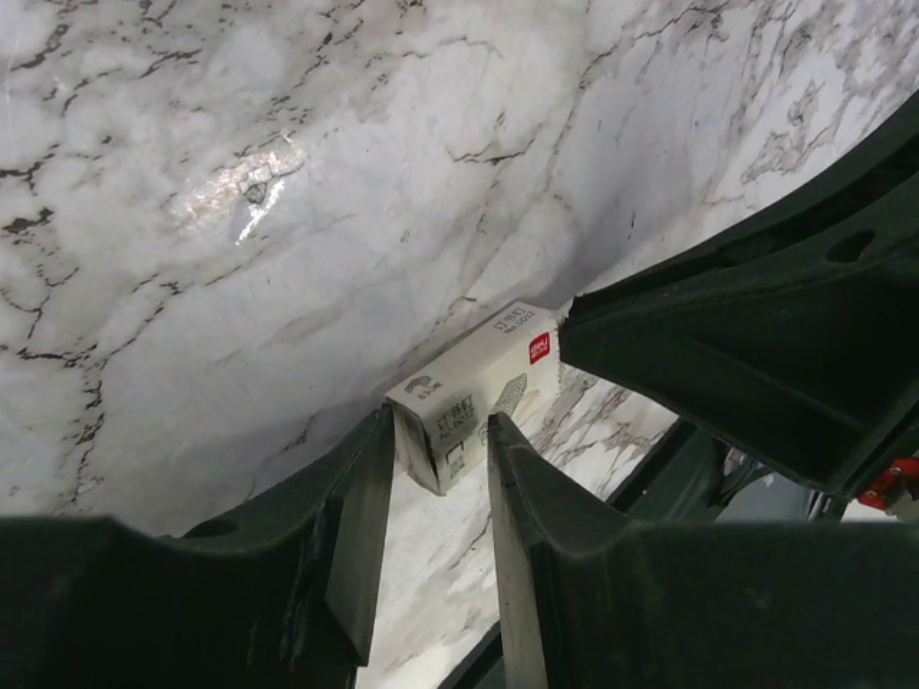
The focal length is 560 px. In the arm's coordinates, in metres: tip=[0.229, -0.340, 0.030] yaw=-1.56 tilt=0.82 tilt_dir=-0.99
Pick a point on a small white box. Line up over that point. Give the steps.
Small white box: pixel (503, 366)
Spot straight below the gripper: (439, 422)
Offset right in the picture ≈ 0.021 m
Offset up in the picture ≈ 0.010 m
Picture right, in the arm's axes = (cos(yaw), sin(yaw)) = (cos(-1.56), sin(-1.56)) = (0.011, -1.000)
Picture up, in the arm's axes = (-sin(yaw), cos(yaw)) = (1.000, 0.011)
Move = offset right × picture right + offset up × picture up = 0.021 × (0.011, -1.000) + 0.010 × (1.000, 0.011) = (0.010, -0.021) m
New position = tip + move = (0.229, -0.340) + (0.010, -0.021) = (0.239, -0.361) m
Distance to move = √(0.010² + (-0.021)²) = 0.023 m
Already lined up (within 0.02 m)? 0.023 ≥ 0.02, so no
